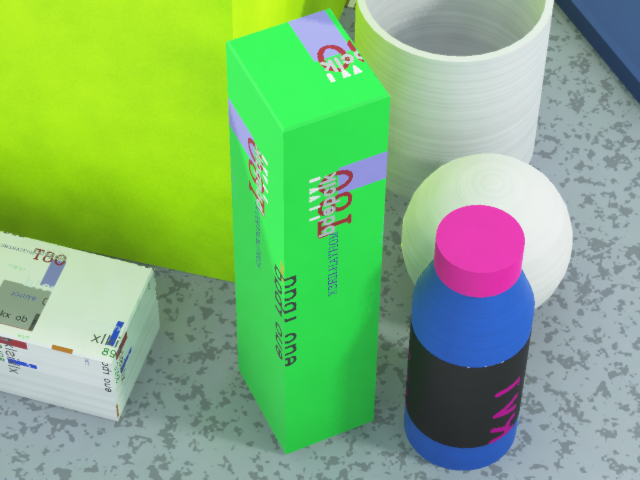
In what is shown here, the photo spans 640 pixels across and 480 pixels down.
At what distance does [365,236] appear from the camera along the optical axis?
66.3 centimetres

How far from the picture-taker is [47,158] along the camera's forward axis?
764mm

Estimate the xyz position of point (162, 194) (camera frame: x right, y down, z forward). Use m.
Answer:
(-0.060, -0.017, 0.762)

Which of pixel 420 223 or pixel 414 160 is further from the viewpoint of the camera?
pixel 414 160

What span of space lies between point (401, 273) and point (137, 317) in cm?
11.6

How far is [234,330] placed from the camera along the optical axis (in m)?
0.78

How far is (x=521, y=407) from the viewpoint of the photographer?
2.480 ft

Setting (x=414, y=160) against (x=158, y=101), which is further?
(x=414, y=160)

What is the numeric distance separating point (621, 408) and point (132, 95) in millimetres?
219

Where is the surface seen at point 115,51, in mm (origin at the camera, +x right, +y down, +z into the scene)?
(-73, -67, 708)

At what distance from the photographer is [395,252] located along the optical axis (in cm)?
80.5

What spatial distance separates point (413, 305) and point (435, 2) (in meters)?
0.19

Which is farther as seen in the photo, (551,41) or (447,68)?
(551,41)

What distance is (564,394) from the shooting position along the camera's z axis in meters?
0.76

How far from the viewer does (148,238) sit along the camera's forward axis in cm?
78.5

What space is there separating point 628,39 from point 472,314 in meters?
0.25

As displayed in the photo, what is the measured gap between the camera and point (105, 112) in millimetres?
735
